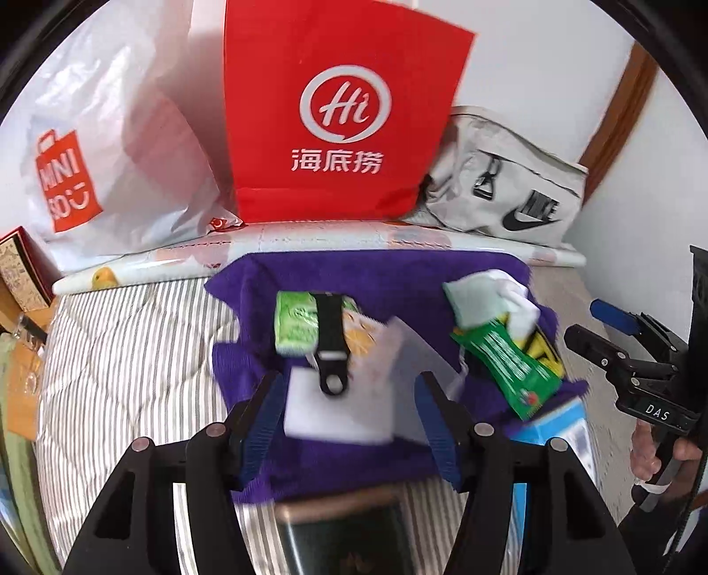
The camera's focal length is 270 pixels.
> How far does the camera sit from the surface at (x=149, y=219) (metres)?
0.202 metres
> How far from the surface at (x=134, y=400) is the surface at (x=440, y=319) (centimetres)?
32.4 centimetres
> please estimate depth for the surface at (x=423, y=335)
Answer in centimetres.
27.0 centimetres
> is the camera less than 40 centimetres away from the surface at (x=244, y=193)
yes
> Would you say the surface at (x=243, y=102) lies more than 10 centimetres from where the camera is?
yes
